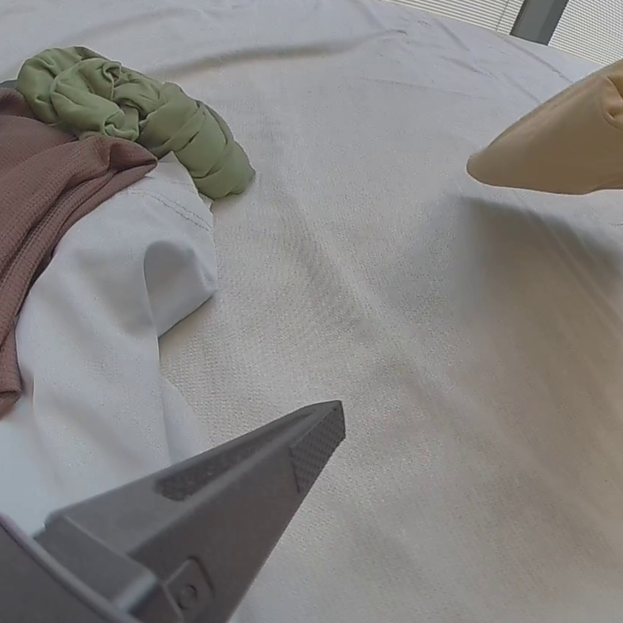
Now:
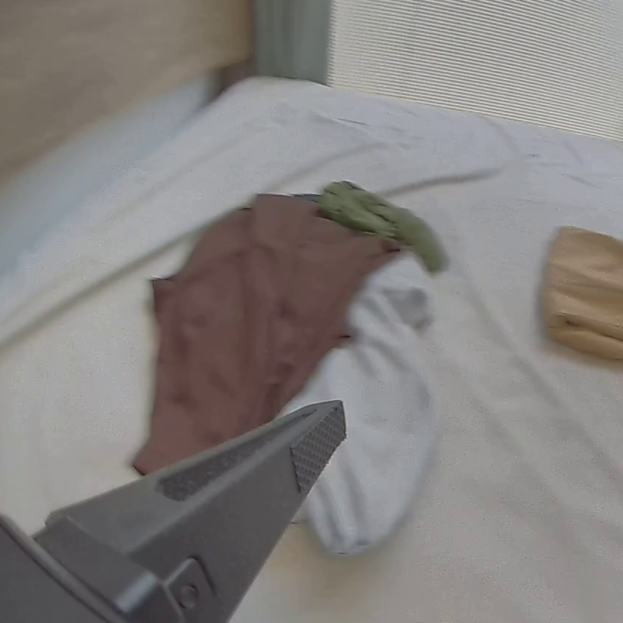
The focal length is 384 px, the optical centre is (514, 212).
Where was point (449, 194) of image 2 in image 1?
[270, 72]
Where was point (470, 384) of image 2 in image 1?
hidden
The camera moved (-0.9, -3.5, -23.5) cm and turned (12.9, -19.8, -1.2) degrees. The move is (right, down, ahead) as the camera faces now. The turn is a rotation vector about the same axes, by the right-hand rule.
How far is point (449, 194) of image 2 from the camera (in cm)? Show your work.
Same point in image 1: (270, 72)
Lens distortion: too large to triangulate
Estimated depth: about 74.5 cm
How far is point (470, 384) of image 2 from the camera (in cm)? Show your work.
Same point in image 1: hidden, so can't triangulate
Estimated depth: about 39.4 cm
